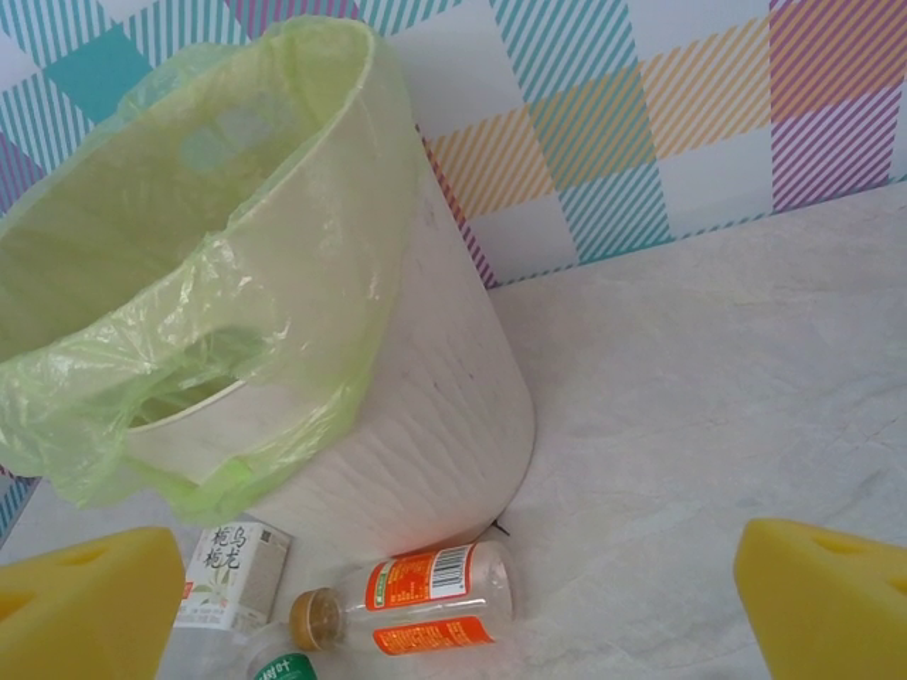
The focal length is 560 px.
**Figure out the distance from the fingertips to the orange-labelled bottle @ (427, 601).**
26.9 cm

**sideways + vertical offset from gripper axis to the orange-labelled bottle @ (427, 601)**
Left 1.4 cm and down 21.5 cm

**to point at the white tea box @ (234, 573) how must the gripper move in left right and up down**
Left 16.4 cm and down 27.2 cm

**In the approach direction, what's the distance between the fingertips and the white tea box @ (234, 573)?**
23.2 cm

